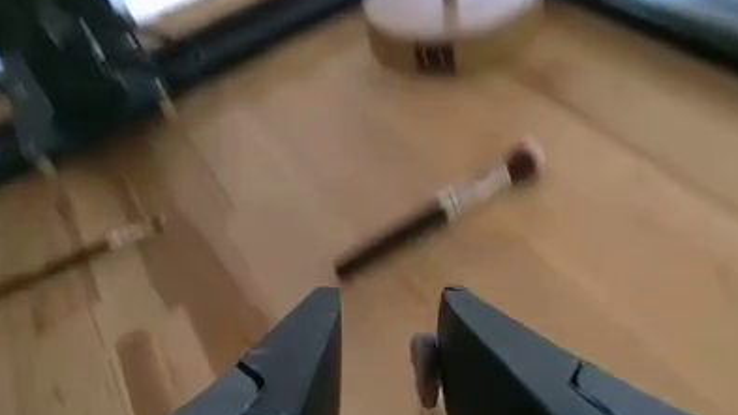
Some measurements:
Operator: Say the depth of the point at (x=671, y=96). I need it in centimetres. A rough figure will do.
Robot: That's 39 cm.
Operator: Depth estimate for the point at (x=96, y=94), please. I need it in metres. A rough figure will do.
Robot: Estimated at 0.47 m.
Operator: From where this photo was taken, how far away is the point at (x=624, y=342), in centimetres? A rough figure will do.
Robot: I'd say 28 cm.
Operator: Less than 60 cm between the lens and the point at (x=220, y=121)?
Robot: yes
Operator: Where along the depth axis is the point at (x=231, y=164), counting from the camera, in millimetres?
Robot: Maybe 432 mm.
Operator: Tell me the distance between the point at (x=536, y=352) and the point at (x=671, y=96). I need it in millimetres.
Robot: Best guess: 361 mm.
